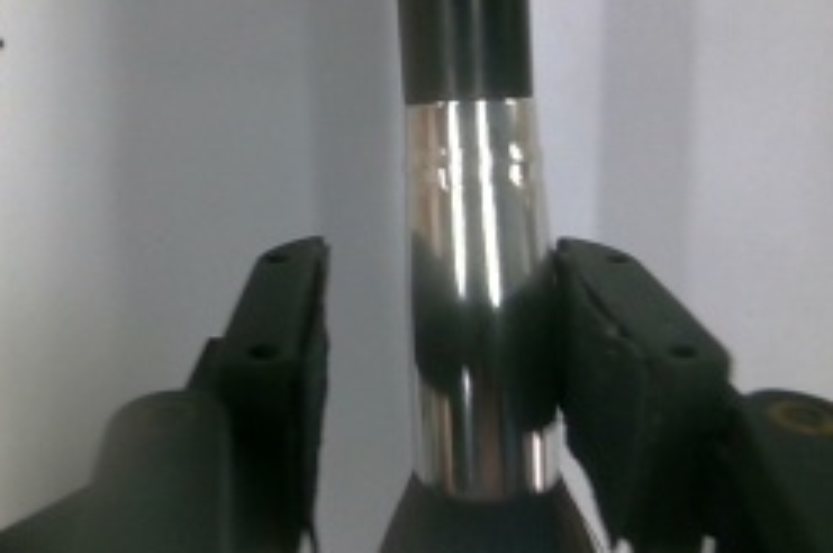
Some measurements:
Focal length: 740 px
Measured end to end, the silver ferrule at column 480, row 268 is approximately 4.9 cm.
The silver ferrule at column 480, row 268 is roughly 1.8 cm across.
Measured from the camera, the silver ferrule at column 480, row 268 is 9.1 cm away.
